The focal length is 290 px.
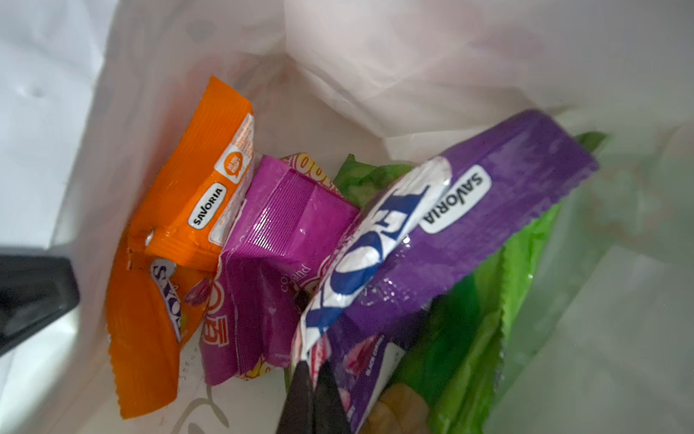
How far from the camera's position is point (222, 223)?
0.386ft

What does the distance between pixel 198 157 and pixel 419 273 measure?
9.0cm

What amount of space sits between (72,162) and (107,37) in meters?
0.029

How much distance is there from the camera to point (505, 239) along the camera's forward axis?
9.0cm

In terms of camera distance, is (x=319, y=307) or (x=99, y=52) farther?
(x=319, y=307)

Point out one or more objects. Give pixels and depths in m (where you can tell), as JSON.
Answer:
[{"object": "green chips bag", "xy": [476, 361]}, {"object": "magenta packet", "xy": [285, 237], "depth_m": 0.125}, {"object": "orange packet", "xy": [196, 192], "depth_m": 0.106}, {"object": "purple packet", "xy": [480, 220], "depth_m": 0.090}]

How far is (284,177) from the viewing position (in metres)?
0.125

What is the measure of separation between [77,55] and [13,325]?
2.41 inches

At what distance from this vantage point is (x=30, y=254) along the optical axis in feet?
0.198

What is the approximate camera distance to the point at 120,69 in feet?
0.221

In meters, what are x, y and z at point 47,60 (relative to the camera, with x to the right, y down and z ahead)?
(-0.064, -0.031, 0.053)

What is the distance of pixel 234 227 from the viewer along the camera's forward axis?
0.121 meters

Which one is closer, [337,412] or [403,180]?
[337,412]

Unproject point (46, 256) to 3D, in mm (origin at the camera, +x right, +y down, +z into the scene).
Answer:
(-75, 9, 64)

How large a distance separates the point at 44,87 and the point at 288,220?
0.086 m

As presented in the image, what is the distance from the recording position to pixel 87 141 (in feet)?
0.212

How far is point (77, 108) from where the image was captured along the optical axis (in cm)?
6.0

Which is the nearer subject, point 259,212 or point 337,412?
point 337,412
